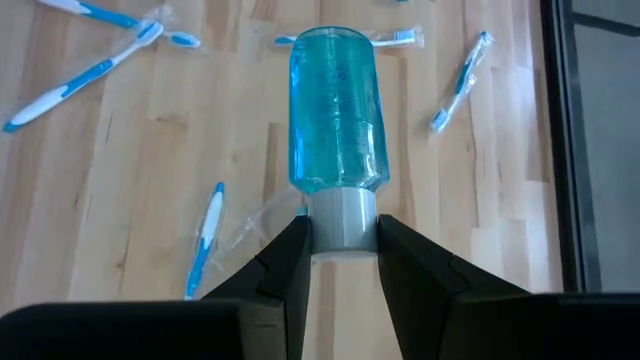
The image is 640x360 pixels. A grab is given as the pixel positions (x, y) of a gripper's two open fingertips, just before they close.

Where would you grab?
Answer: [[178, 55], [187, 26]]

